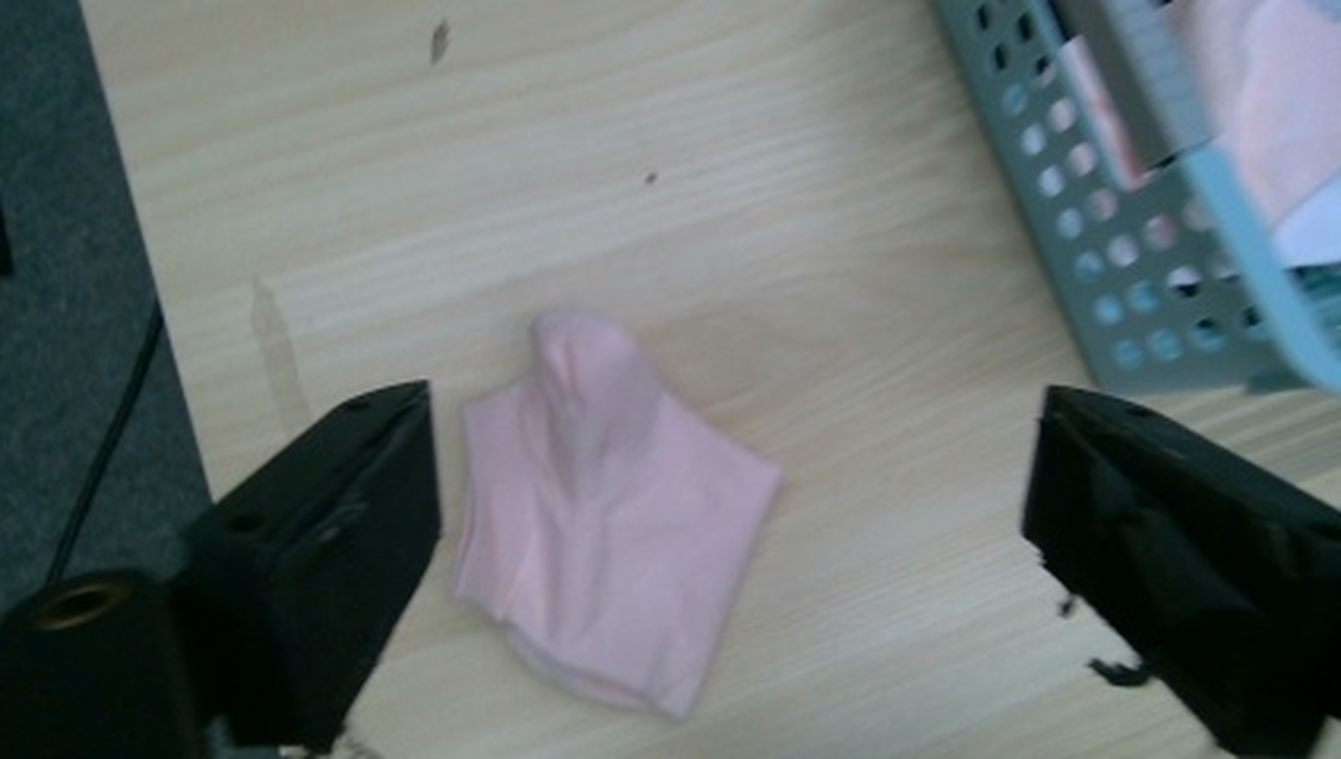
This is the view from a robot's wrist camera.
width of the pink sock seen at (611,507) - 3.8 inches.
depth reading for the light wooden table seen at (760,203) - 9.4 inches.
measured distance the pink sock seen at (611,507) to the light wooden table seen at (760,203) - 4.5 inches.
